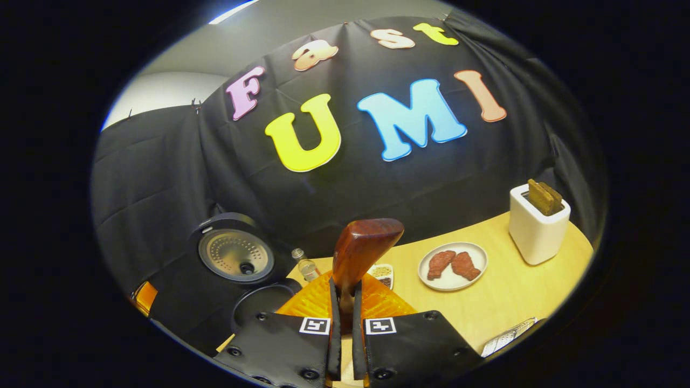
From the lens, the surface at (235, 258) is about 13.7 in away.
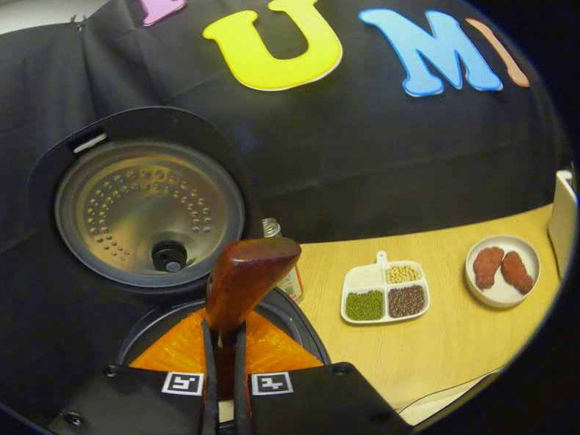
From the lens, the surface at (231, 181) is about 7.7 in away.
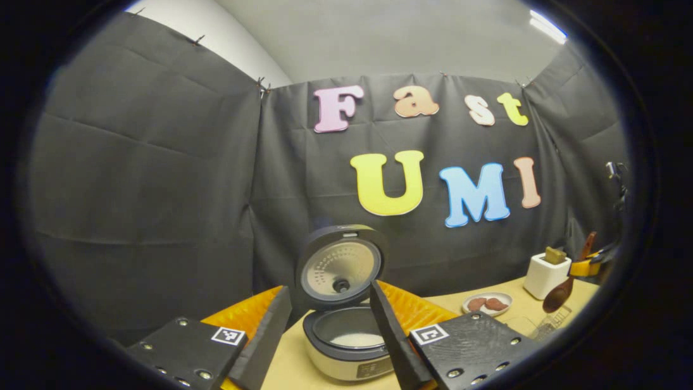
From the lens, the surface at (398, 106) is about 40.7 in away.
